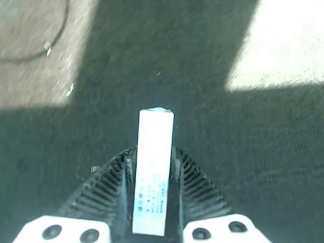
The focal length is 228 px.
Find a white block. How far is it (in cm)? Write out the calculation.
Position in the image: (154, 136)
Endpoints: (136, 170), (169, 172)
Size in pixels = sqrt((169 - 136)^2 + (172 - 170)^2) = 33 px
True size: about 1.8 cm
Depth = focal length * true size / size in pixels = 228 * 1.8 / 33 = 12.4 cm
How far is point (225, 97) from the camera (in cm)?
20.6
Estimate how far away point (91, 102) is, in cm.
20.7
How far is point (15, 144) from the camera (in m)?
0.212
